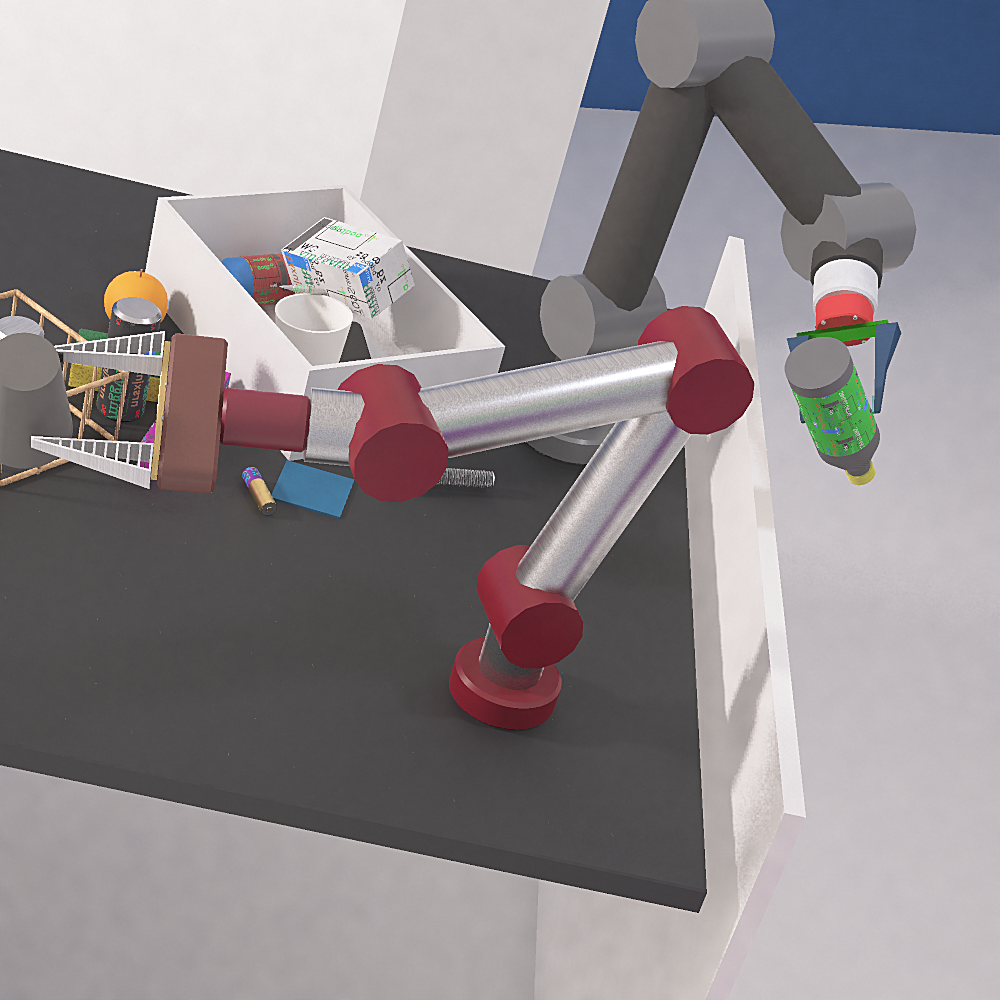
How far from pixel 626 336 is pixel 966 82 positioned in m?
3.87

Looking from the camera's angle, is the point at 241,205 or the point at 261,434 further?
the point at 241,205

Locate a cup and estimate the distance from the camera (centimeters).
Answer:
[315,326], 259.1 centimeters

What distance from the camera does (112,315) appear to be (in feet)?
7.77

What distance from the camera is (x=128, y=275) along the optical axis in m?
2.56

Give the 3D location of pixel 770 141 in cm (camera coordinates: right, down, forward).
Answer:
(28.7, -38.1, 234.3)

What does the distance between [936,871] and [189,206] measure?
5.497 feet

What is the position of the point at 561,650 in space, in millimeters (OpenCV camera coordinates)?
(59, 145, 2122)

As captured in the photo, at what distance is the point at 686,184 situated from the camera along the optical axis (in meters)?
2.42

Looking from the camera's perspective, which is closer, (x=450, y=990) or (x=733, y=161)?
(x=450, y=990)

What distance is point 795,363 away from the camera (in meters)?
2.21

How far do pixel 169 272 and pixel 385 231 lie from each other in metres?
0.27

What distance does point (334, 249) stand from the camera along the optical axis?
8.411 feet

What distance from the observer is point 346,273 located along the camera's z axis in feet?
8.29

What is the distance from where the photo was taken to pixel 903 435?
15.319 ft

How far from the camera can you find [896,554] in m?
4.27

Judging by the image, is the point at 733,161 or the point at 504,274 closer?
the point at 504,274

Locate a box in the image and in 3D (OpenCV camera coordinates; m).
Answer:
(350, 265), at (-0.171, -0.269, 2.528)

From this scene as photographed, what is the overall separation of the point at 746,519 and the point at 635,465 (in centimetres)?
40.8
